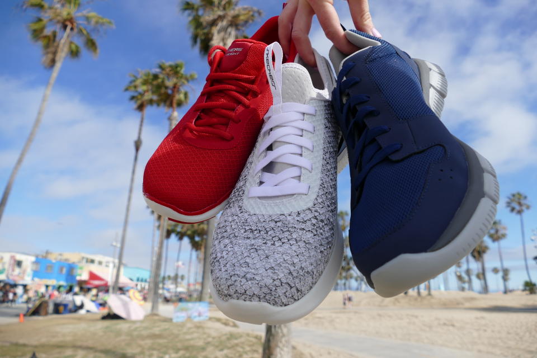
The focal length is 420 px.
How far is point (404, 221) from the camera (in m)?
0.303
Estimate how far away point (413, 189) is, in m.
0.314
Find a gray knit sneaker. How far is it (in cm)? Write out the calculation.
Location: (282, 206)
Edge pixels: (262, 322), (316, 53)
Apparent size = √((316 − 262)² + (322 − 53)²) = 274 px
True size ≈ 23.3 cm
Distance from the camera = focal length × true size / apparent size = 420 × 23.3 / 274 = 35.7 cm
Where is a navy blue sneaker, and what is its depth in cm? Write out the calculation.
Location: (406, 169)
Edge pixels: (372, 37), (433, 276)
Apparent size = √((433 − 372)² + (276 − 37)²) = 247 px
True size ≈ 19.0 cm
Distance from the camera = focal length × true size / apparent size = 420 × 19.0 / 247 = 32.3 cm
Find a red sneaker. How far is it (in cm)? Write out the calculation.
Location: (213, 133)
Edge pixels: (170, 217), (272, 18)
Apparent size = √((272 − 170)² + (217 − 18)²) = 224 px
True size ≈ 22.9 cm
Distance from the camera = focal length × true size / apparent size = 420 × 22.9 / 224 = 42.9 cm
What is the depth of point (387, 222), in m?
0.308
